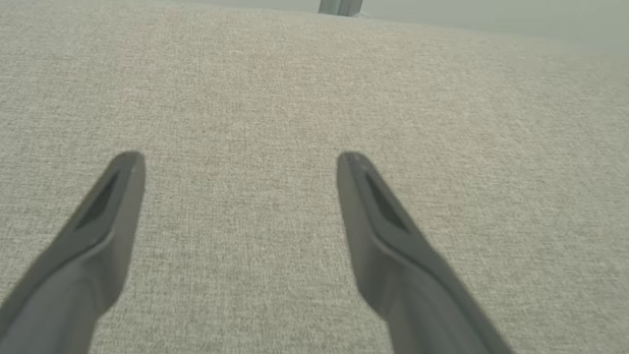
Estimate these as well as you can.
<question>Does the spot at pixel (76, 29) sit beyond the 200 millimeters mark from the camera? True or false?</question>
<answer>true</answer>
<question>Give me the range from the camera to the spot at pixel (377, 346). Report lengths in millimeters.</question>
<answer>193</answer>
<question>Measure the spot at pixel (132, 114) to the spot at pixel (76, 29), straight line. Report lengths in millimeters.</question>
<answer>122</answer>
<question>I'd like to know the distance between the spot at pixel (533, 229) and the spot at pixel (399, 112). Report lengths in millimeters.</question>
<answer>100</answer>
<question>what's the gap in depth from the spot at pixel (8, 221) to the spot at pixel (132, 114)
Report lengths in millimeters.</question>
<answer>68</answer>
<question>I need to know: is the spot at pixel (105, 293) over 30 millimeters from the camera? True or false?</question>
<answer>true</answer>
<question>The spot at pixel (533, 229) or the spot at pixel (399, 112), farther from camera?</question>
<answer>spot at pixel (399, 112)</answer>
